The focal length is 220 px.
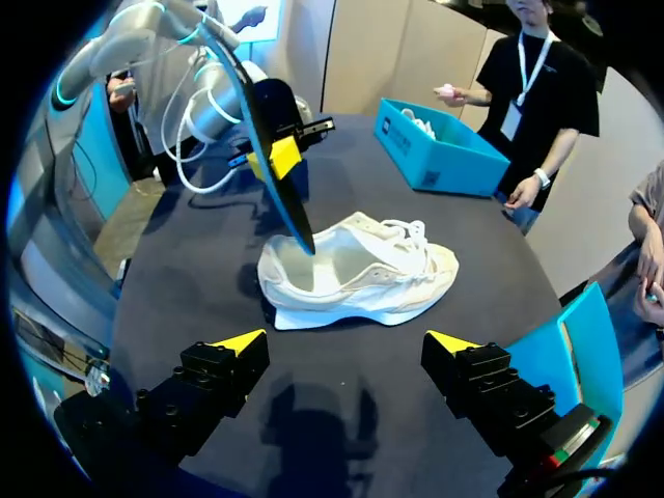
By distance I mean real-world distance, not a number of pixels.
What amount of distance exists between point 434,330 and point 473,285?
0.438 ft

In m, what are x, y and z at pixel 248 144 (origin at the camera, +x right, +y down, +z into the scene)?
(-0.122, -0.137, 0.226)

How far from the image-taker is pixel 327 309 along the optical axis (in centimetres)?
24.2

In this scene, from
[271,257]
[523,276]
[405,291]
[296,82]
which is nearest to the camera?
[271,257]

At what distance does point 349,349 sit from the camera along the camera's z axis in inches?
10.53

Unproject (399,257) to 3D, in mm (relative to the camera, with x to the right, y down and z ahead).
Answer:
(62, 3, 252)

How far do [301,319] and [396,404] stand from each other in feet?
0.549

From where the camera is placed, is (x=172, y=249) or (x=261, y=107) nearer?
(x=261, y=107)

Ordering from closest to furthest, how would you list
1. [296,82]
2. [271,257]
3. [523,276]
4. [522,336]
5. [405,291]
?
[271,257] → [405,291] → [522,336] → [523,276] → [296,82]

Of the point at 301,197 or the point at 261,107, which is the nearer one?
the point at 261,107

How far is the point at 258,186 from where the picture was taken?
0.441 metres

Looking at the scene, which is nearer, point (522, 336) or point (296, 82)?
point (522, 336)

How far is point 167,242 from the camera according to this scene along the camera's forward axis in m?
0.319

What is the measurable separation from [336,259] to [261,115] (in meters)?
0.180

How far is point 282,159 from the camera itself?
0.165 m

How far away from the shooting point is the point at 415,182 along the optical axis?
49.5 centimetres

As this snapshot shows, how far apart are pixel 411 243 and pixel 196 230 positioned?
0.380 m

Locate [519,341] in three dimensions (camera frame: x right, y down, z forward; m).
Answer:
(0.322, 0.162, 0.289)

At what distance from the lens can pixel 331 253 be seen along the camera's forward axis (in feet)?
0.868

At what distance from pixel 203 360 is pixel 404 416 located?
0.261 metres

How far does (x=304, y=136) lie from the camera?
0.746 ft

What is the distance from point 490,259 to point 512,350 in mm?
204

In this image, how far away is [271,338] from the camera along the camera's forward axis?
260 mm
